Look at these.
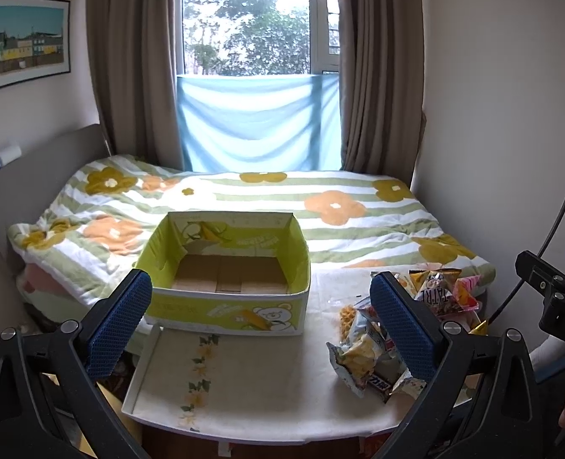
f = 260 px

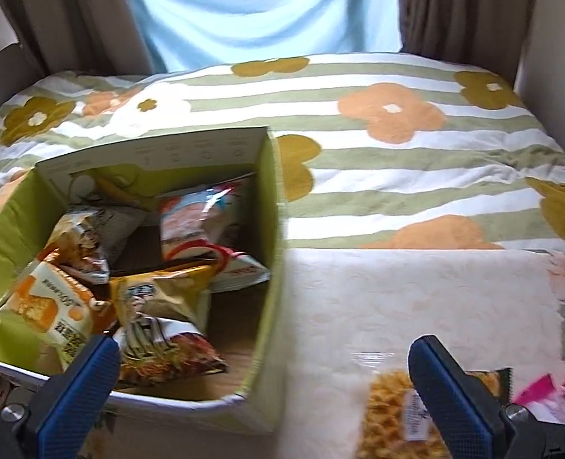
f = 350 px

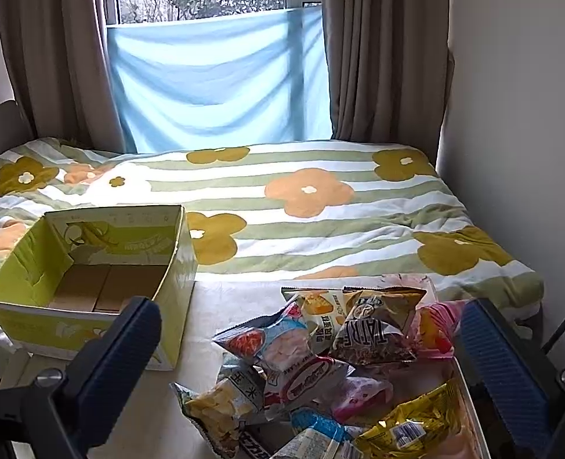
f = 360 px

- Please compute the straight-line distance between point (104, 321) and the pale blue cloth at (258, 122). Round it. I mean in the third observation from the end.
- 1.5 m
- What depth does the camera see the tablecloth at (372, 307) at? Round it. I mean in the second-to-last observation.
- 0.3 m
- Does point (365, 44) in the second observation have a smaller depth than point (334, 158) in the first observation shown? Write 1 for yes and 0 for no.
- 1
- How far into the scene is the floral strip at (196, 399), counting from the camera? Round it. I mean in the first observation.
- 0.3 m
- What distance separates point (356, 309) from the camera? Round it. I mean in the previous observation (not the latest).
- 0.3 m
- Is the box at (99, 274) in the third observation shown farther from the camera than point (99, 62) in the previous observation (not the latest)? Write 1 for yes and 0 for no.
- 0
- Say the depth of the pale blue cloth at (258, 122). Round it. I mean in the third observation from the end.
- 1.4 m
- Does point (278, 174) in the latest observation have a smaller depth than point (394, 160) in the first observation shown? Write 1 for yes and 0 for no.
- 1
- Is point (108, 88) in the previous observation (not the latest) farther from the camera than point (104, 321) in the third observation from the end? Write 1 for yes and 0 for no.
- 1
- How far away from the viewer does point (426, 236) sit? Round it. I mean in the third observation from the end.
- 0.9 m
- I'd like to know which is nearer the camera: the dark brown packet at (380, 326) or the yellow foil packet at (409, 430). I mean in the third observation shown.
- the yellow foil packet
